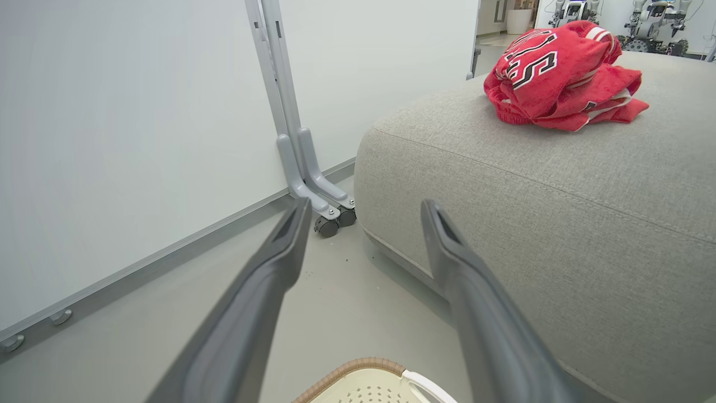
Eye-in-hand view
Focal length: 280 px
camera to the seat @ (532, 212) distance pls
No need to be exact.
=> 30 centimetres
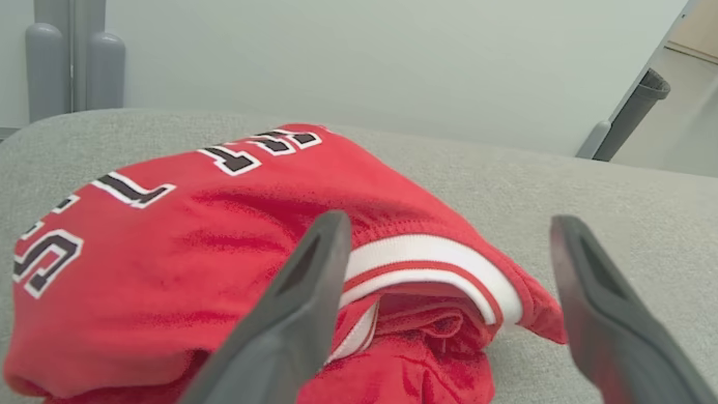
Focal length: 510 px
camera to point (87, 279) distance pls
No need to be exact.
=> 16 centimetres
